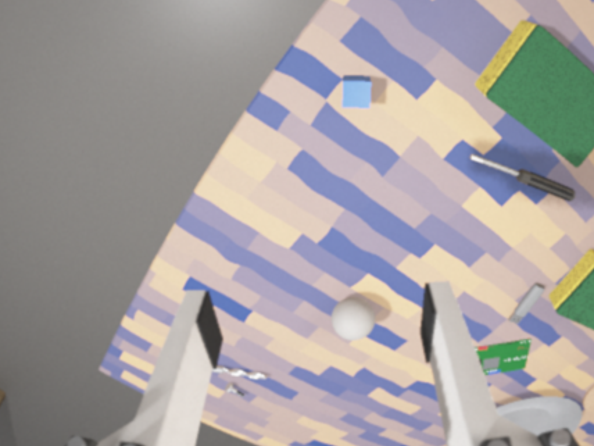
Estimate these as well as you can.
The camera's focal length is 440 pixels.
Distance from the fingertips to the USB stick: 32 centimetres.
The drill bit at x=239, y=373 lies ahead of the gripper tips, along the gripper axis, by 20 centimetres.
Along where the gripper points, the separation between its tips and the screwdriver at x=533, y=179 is 19 centimetres.
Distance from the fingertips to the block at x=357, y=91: 19 centimetres.
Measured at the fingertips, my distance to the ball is 24 centimetres.
